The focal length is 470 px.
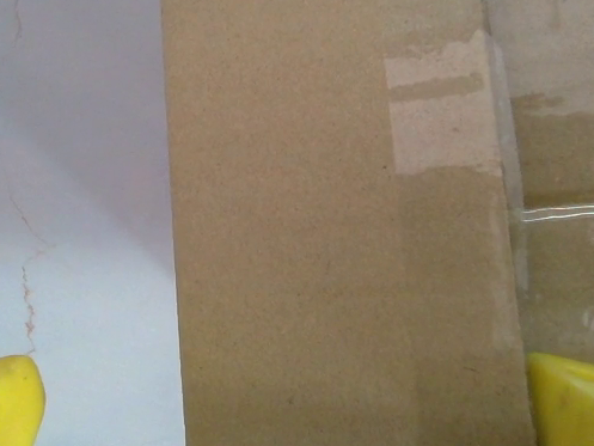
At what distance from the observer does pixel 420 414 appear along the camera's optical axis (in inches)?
3.71

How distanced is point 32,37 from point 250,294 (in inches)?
12.22

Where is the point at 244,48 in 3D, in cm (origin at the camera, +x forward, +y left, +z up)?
(10.4, 1.2, 3.9)

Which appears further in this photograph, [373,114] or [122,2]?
[122,2]

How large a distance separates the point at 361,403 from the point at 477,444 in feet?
0.07

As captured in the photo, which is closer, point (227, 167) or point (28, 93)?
point (227, 167)

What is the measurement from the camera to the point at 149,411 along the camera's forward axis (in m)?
0.28

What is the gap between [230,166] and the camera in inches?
4.13

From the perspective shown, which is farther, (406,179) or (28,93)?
(28,93)

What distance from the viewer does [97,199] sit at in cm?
29.4

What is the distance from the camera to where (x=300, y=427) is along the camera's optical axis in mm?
97

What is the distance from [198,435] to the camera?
0.10 meters

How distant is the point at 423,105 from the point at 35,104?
0.989 ft

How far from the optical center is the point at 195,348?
3.95 inches

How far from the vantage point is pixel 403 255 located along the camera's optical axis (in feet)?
0.32

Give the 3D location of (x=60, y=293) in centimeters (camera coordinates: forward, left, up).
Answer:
(30.0, 15.6, -4.6)

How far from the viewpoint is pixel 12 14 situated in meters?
0.32

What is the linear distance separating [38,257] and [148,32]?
166mm

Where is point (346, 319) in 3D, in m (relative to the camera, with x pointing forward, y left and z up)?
(0.097, -0.010, -0.020)

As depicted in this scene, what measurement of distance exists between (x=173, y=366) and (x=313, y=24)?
0.762 ft

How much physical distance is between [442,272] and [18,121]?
32.1 centimetres
